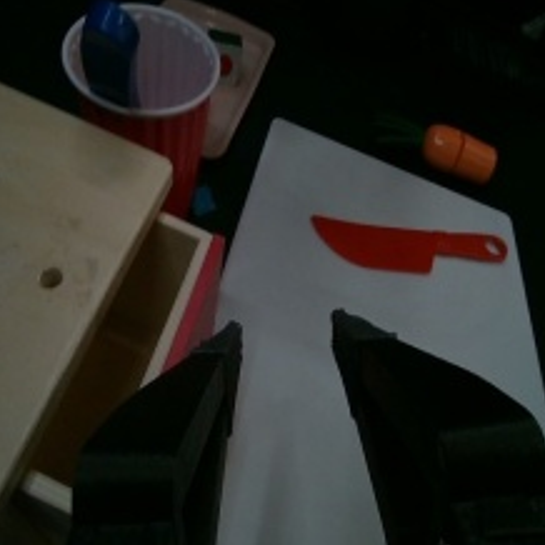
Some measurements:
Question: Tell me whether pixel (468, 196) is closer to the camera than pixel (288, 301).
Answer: no

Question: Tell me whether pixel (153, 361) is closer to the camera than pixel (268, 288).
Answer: yes

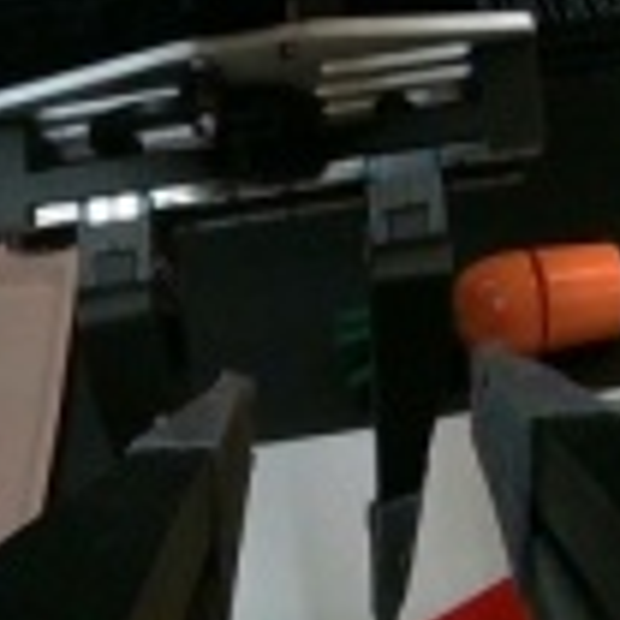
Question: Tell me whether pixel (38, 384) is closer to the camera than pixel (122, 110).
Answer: no

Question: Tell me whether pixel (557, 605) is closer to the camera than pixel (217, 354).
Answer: yes

